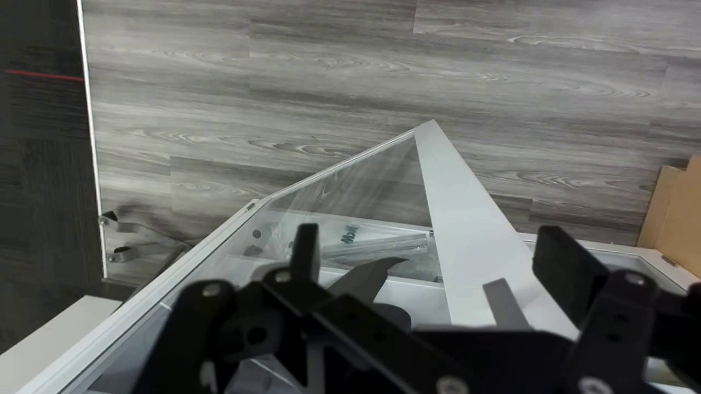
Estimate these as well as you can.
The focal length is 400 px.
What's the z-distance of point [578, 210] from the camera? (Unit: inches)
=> 52.6 in
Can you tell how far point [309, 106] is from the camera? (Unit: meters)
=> 1.340 m
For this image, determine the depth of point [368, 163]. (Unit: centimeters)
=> 136.5 cm
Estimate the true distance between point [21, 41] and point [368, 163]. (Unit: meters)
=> 1.283 m
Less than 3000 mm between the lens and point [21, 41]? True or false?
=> true
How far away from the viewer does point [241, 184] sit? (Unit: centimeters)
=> 144.8 cm
